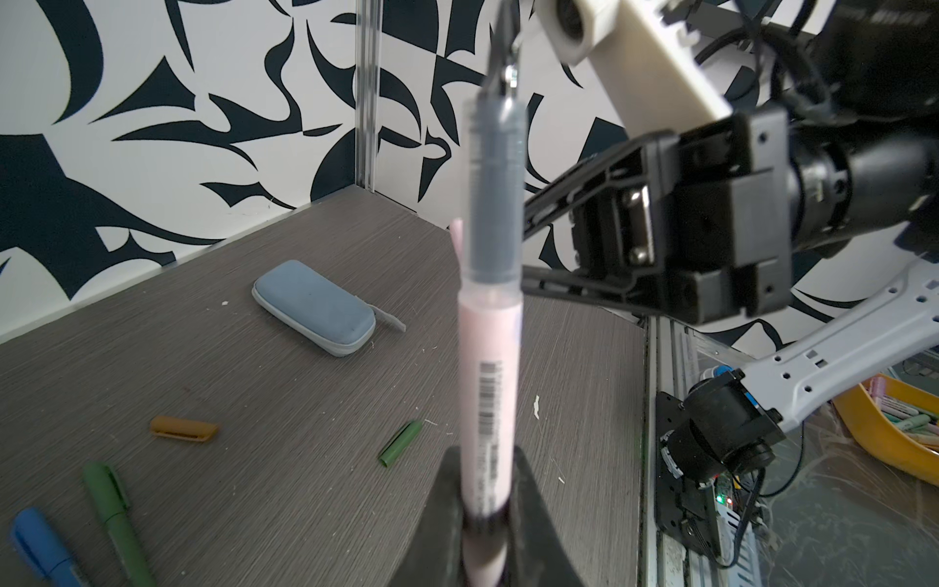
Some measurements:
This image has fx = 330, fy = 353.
- How much is the width of the pale blue zip case?
- around 7.9 cm
- The pale blue zip case at (311,304) is how far from the green cap at (102,482)?
- around 23.1 cm
- Estimate the camera's range to the green cap at (102,482).
- around 28.6 cm
- Which of the pale blue zip case or the yellow tray is the shorter distance from the camera?
- the pale blue zip case
- Could you tell me how long the pale blue zip case is in the real world?
- around 17.5 cm
